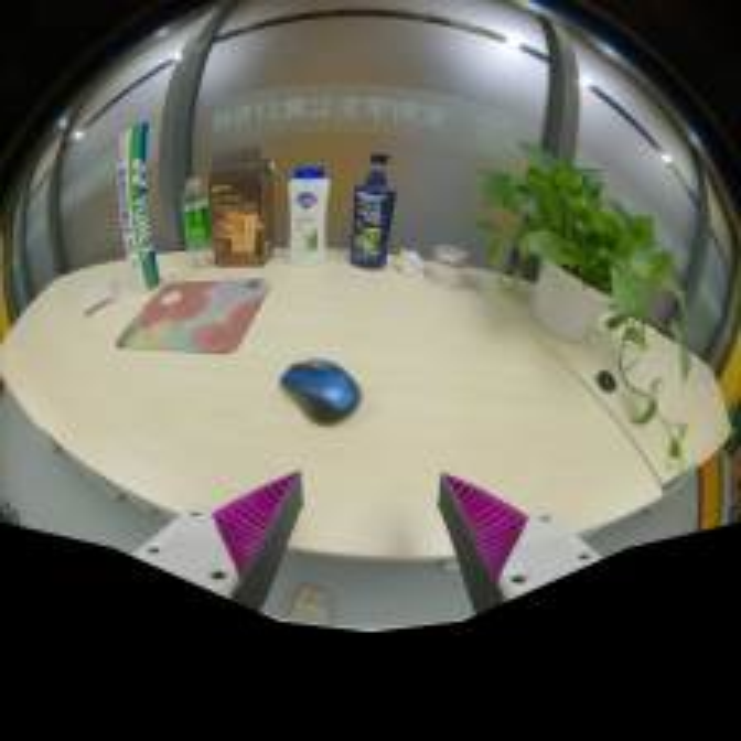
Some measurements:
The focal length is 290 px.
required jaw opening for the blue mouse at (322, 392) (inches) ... 2.1
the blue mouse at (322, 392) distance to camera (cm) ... 28.0
